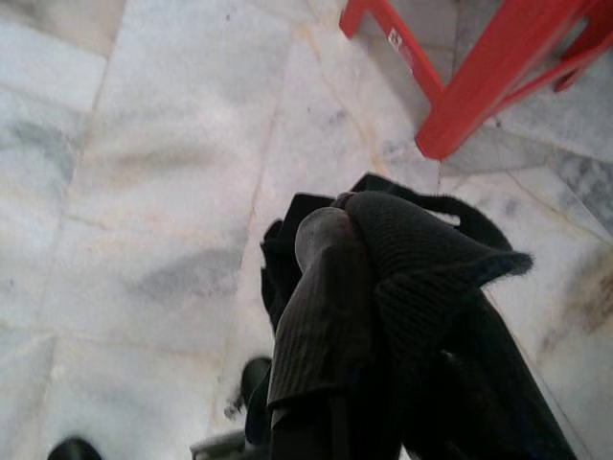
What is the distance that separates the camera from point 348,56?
74.9cm

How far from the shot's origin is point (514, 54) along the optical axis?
49.8 cm

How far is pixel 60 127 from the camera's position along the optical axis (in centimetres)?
69.2

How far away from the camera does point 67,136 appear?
690 millimetres

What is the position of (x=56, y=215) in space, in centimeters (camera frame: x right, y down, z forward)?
(-43.4, -1.7, 66.5)

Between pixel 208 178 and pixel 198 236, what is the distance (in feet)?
0.343

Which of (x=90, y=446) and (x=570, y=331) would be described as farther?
(x=570, y=331)

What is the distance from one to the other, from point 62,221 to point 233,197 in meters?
0.293

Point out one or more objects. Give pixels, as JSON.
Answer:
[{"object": "black knitted garment", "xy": [430, 287]}]

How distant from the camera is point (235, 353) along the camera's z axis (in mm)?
648

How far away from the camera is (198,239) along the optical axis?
2.219 feet

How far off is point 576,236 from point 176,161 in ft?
2.487

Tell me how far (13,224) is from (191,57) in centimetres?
42.9

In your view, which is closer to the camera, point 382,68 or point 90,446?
point 90,446

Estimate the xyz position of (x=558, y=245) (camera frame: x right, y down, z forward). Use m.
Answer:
(0.474, 0.039, 0.734)

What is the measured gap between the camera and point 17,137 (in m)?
0.685

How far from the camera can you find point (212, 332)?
0.651 m

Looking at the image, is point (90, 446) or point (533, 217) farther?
point (533, 217)
